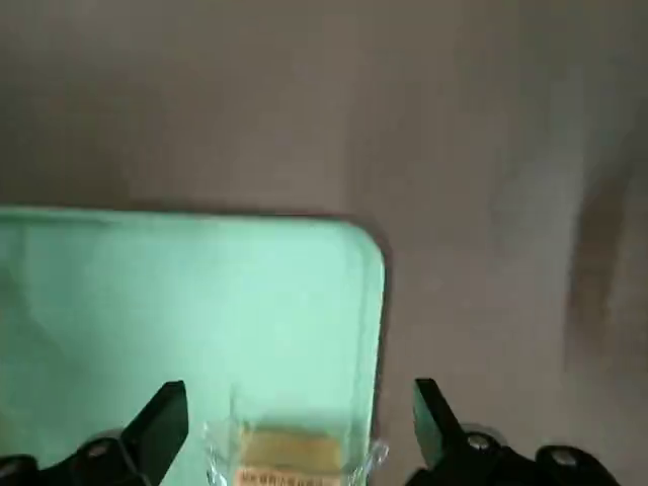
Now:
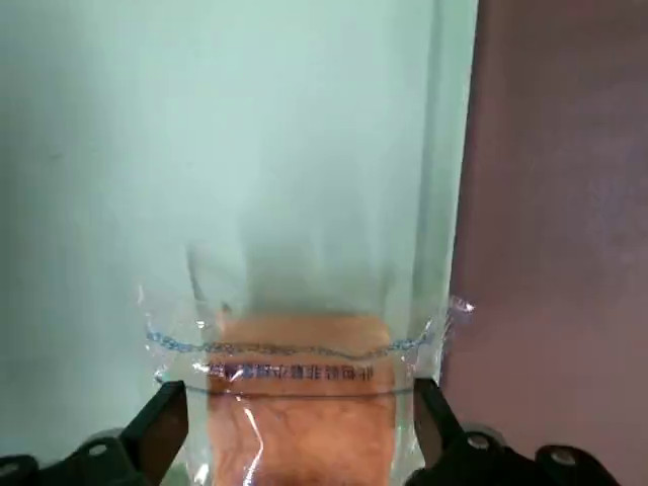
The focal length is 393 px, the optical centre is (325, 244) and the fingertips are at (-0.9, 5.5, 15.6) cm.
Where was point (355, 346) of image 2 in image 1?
[323, 466]
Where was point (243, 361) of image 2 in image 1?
[260, 473]
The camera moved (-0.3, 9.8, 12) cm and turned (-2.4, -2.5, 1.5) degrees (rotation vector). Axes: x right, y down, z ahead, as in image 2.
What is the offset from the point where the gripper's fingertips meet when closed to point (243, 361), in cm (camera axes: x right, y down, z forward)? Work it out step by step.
Match in image 1: (260, 473)
Lens distortion: small
Corrected for the turn = (260, 473) rotated by (2.4, 2.5, -1.5) degrees = (284, 452)
Shift in y = 452 - 361 = 91 px
Pixels from centre = 452 - 244 = 208 px
Depth = (focal length × move down - pixels from centre × move ahead) / shift = (393 × 9.8 - 208 × 12) / 91 = (3851.4 - 2496) / 91 = 1355.4 / 91 = 14.9 cm
Right of the camera = (x - centre x) × depth / focal length = (243 - 325) × 14.9 / 393 = -3.1 cm
Down from the camera = (y - centre y) × depth / focal length = (361 - 244) × 14.9 / 393 = 4.4 cm
Offset = (right, down, depth) - fingertips = (-3.1, 4.4, 14.9) - (-0.9, 5.5, 15.6) = (-2.2, -1.1, -0.7) cm
If I closed now, would that point be between the fingertips? maybe
